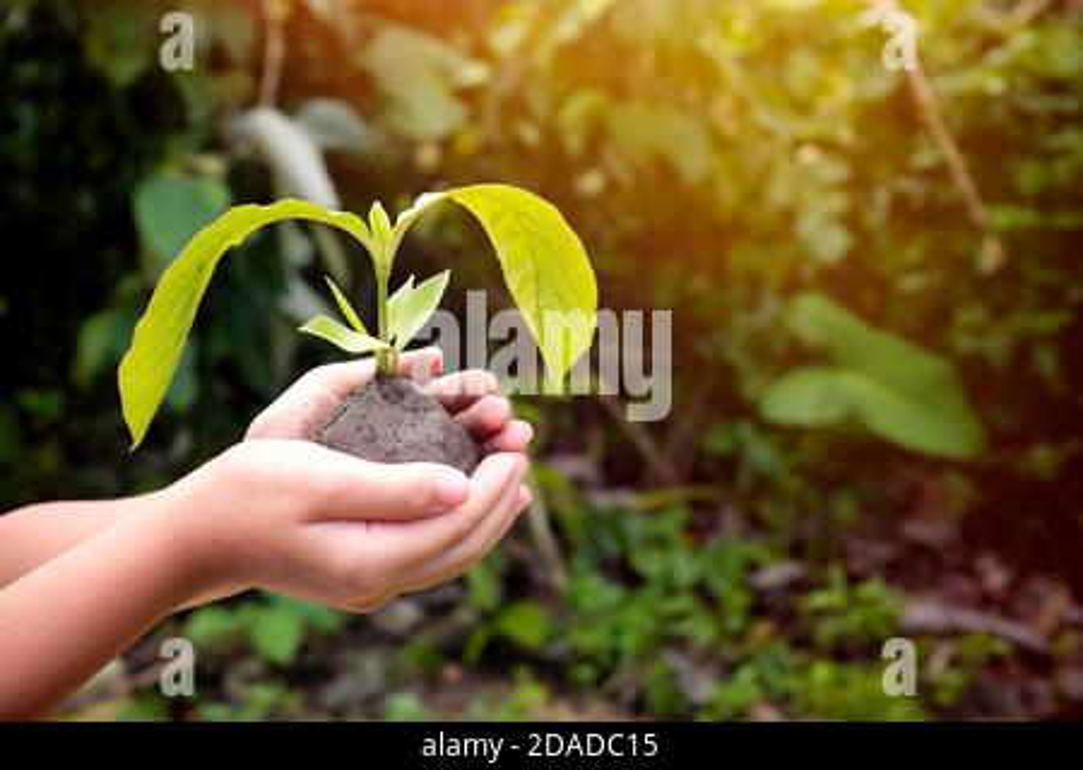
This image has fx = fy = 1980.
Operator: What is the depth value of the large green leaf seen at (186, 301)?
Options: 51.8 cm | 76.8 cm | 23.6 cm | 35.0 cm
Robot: 76.8 cm
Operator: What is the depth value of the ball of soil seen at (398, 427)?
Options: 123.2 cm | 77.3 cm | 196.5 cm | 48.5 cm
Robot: 77.3 cm
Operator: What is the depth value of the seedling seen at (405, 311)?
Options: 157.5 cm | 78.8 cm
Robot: 78.8 cm
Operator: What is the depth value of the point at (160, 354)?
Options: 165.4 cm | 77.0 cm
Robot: 77.0 cm
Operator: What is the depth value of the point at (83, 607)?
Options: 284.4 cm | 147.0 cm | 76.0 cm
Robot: 76.0 cm
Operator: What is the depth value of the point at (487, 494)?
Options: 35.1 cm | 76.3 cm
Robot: 76.3 cm
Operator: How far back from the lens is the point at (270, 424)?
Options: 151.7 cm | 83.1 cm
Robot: 83.1 cm
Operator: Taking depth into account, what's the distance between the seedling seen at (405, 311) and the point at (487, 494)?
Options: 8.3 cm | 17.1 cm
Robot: 8.3 cm
